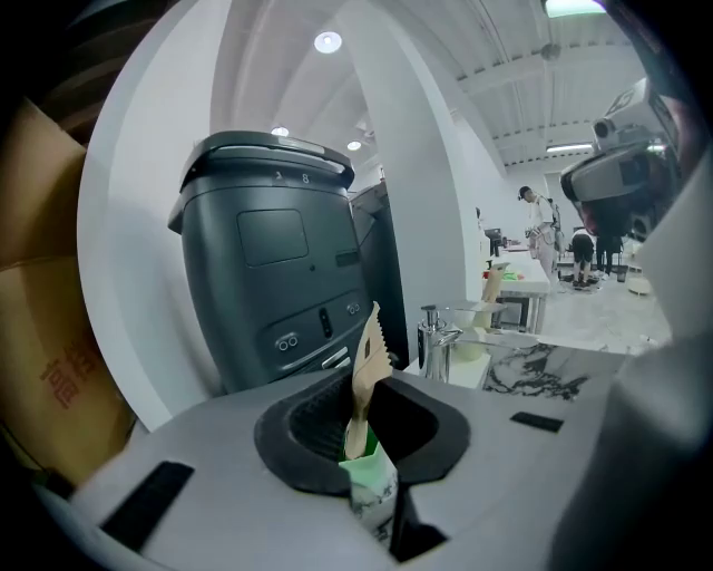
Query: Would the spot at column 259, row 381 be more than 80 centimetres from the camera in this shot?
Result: No
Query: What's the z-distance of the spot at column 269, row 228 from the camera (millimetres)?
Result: The camera sees the spot at column 269, row 228 at a depth of 363 millimetres.
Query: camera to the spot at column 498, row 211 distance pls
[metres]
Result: The spot at column 498, row 211 lies at roughly 3.597 metres from the camera.
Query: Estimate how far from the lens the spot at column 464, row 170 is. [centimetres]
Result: The distance from the camera to the spot at column 464, row 170 is 41.6 centimetres.
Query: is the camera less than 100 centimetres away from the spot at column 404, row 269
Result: Yes
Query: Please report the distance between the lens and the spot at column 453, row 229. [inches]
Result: Measured from the camera, the spot at column 453, row 229 is 17.3 inches away.
